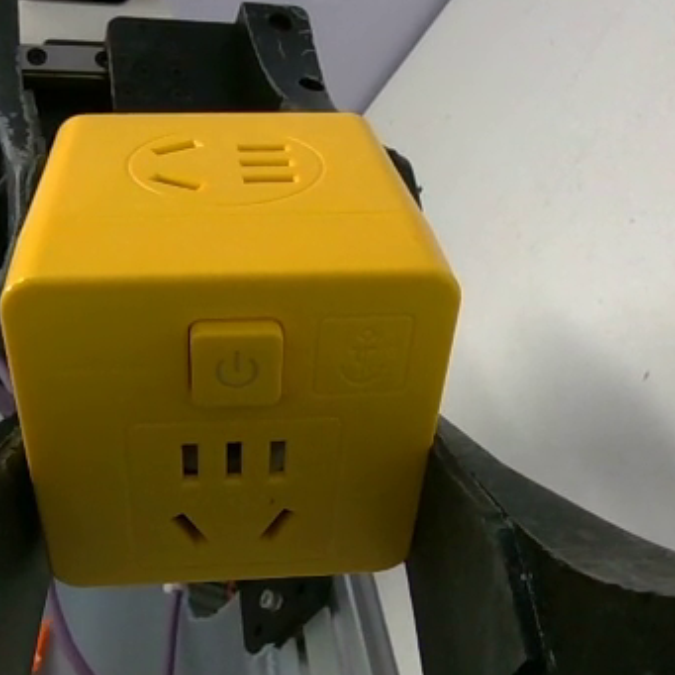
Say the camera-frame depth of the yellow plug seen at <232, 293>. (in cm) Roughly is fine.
10

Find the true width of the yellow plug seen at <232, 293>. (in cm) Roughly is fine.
6

